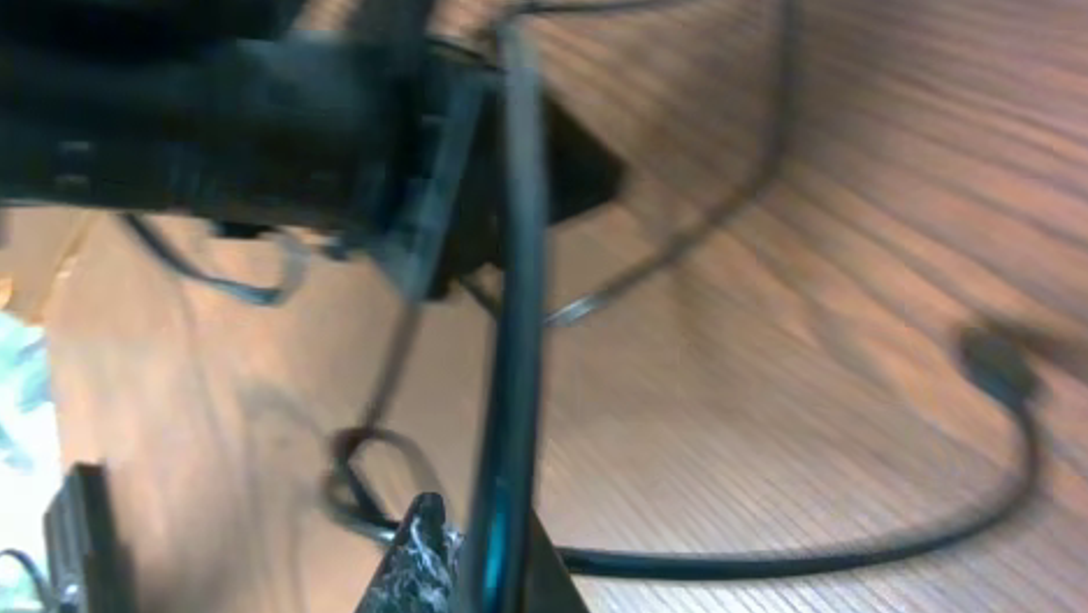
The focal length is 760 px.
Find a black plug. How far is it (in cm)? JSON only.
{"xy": [994, 356], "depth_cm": 20.8}
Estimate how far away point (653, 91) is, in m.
0.330
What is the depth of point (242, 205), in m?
0.192
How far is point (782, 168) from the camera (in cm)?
27.3
